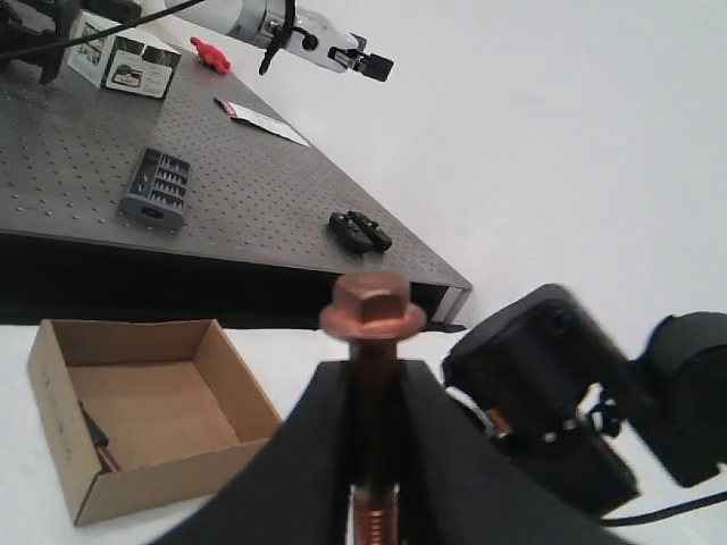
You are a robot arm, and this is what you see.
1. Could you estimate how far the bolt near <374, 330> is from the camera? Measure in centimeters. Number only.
9.7
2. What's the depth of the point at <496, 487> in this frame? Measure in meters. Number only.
0.071
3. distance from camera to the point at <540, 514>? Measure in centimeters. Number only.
6.4
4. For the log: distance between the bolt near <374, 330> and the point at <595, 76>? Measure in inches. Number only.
34.0
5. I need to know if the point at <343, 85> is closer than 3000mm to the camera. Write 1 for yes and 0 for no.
1
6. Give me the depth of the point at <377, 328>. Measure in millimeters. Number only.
98
